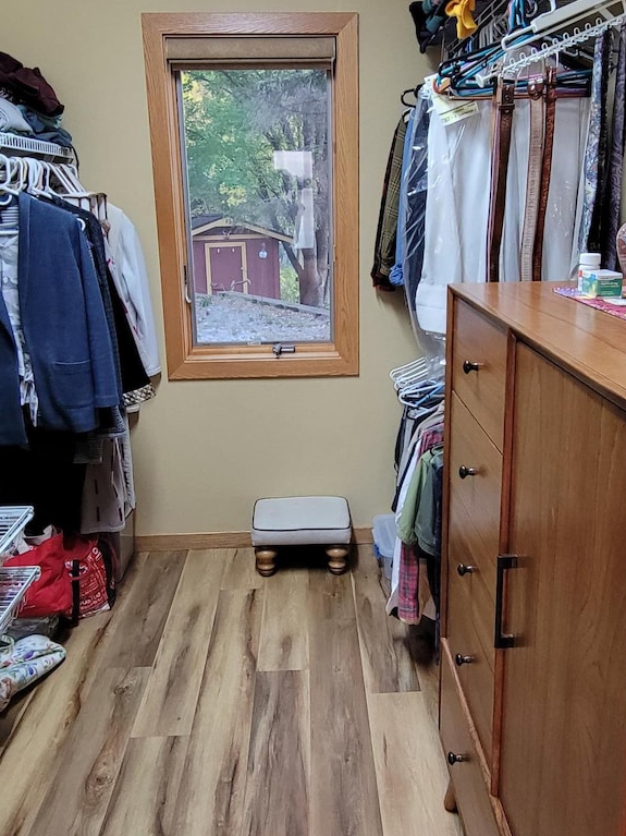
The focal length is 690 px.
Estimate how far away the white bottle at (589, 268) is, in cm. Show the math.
Edges: (586, 252), (582, 293)
Real size ≈ 8.3 cm
Size in pixels = √((586 - 582)² + (293 - 252)²) = 41 px
Depth = focal length × real size / size in pixels = 690 × 8.3 / 41 = 139.7 cm
